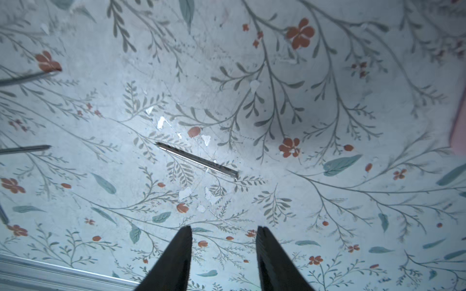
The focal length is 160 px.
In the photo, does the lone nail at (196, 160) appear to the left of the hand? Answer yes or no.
yes
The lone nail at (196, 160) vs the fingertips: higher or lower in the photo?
In the photo, the lone nail at (196, 160) appears higher than the fingertips.
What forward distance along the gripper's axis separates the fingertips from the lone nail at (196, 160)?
I'd say 57 mm.
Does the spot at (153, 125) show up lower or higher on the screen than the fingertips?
In the image, the spot at (153, 125) appears higher than the fingertips.
